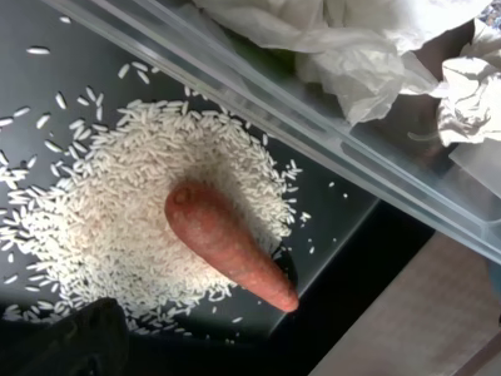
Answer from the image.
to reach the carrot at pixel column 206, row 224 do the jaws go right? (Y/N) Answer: N
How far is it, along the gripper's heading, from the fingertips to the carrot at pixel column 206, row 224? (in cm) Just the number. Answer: 8
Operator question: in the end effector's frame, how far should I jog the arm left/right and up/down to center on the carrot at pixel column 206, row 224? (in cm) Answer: left 5, down 3
